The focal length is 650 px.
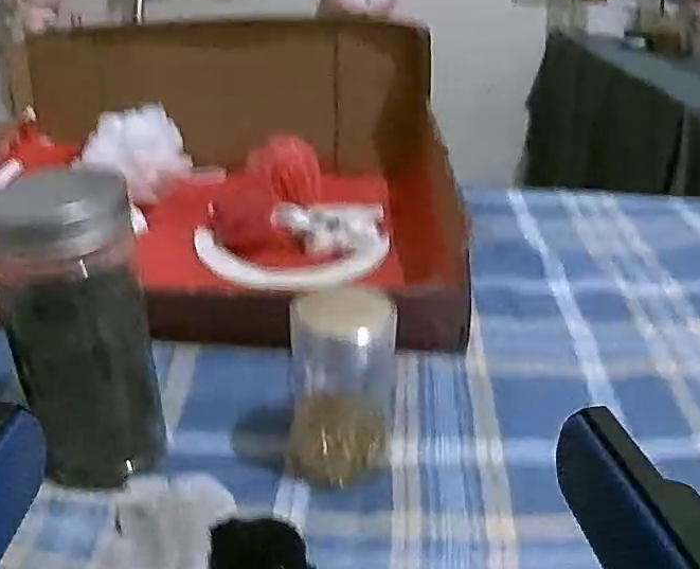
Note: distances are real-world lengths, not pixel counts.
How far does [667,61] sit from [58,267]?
45.46 inches

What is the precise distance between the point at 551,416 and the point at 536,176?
3.958ft

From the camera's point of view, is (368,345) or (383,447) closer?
(368,345)

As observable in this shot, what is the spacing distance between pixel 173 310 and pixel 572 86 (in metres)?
1.089

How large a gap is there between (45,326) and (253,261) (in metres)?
0.226

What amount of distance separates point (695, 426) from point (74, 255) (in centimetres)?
29.1

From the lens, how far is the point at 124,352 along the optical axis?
234 mm

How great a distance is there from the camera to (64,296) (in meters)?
0.208

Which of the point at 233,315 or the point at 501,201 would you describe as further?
the point at 501,201

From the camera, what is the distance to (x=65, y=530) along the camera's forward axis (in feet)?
0.764

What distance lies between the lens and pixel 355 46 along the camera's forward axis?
51.4 cm

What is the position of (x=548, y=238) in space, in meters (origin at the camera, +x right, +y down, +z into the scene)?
(0.149, -0.032, 0.474)

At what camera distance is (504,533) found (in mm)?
243

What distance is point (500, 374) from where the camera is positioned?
335 mm

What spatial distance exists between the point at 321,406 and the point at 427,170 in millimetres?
271

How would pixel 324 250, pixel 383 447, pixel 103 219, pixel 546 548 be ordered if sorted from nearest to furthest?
pixel 103 219 → pixel 546 548 → pixel 383 447 → pixel 324 250

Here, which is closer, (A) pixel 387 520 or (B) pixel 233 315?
(A) pixel 387 520

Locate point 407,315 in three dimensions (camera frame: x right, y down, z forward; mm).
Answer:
(29, 16, 334)

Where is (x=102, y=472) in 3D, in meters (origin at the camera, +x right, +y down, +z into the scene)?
(-0.101, 0.079, 0.249)

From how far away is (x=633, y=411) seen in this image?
1.001ft

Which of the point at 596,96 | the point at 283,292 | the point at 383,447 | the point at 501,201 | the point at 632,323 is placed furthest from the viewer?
the point at 596,96

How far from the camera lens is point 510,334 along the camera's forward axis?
0.368 meters

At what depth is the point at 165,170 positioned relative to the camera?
0.487 m
